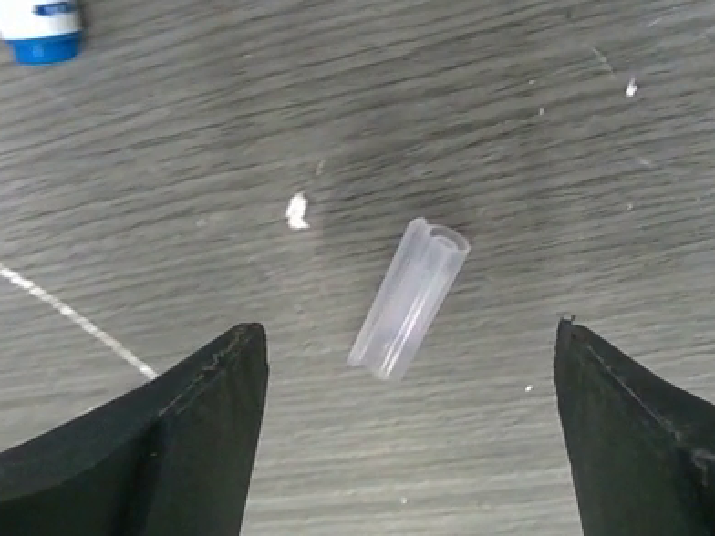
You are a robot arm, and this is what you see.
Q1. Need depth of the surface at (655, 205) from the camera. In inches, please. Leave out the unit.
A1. 6

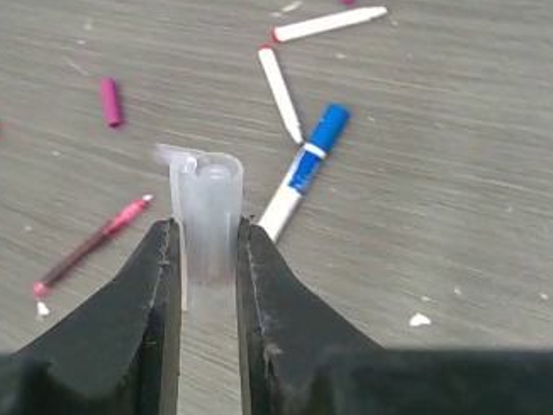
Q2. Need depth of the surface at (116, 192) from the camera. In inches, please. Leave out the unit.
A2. 20

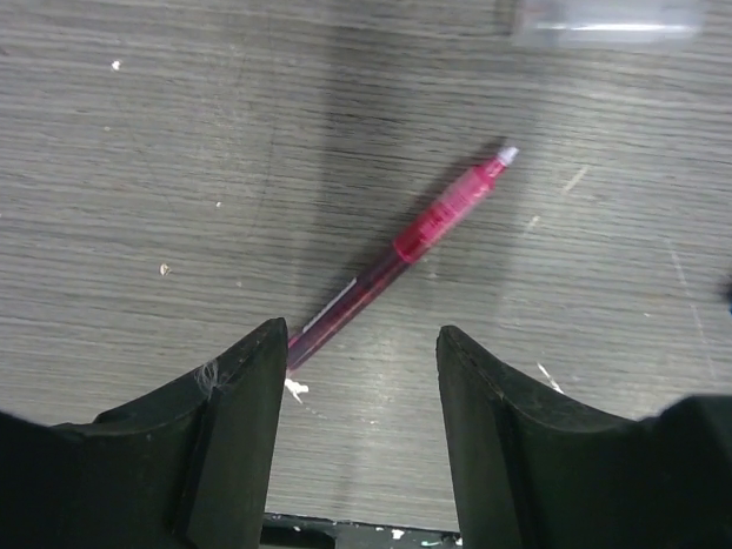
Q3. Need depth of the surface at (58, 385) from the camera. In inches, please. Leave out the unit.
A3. 8

